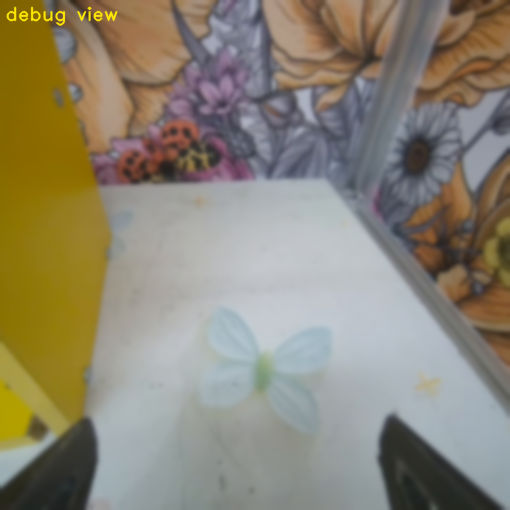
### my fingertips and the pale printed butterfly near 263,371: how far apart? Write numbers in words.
five inches

